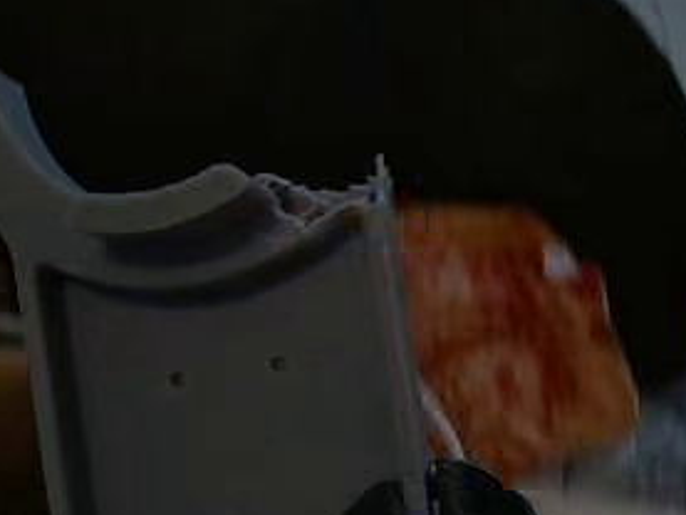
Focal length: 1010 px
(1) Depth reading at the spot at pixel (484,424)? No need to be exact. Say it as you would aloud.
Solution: twelve inches
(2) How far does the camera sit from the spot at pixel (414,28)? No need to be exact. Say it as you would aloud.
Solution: fifteen inches
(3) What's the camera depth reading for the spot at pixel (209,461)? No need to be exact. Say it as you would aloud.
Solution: five inches
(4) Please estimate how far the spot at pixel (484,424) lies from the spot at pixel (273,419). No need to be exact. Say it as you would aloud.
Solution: seven inches
